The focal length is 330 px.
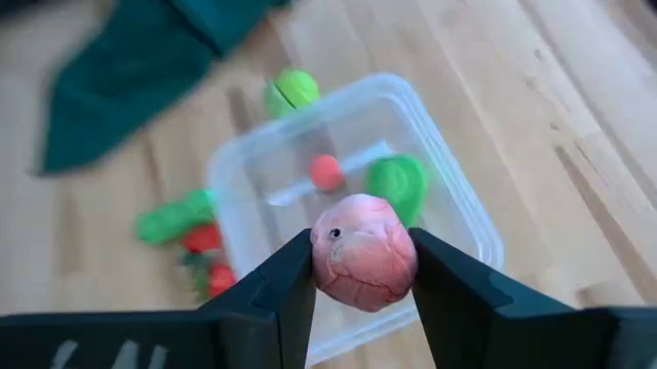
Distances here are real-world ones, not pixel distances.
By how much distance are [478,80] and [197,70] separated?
11.04 inches

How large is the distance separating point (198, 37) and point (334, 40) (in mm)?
137

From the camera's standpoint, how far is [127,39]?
0.348 meters

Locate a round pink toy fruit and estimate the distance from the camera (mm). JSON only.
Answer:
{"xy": [363, 263], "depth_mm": 88}

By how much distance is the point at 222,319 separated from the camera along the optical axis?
37 millimetres

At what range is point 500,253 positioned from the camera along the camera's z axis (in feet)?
0.682

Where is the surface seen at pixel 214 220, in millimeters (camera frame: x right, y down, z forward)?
(-110, 33, 302)

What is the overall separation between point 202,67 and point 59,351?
0.356 metres

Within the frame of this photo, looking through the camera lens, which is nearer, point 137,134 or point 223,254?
point 223,254

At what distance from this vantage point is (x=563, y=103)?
29.1 centimetres

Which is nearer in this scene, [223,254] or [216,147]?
[223,254]

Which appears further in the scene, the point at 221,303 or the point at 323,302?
the point at 323,302

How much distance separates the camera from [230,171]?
26.0 cm

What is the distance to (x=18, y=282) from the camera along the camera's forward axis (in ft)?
1.066

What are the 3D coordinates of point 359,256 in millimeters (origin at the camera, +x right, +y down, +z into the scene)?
(7, 19, 88)

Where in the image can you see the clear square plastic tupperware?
[467, 238]

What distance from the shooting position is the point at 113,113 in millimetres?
351

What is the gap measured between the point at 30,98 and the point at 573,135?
570mm

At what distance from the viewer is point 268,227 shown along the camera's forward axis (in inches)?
11.88
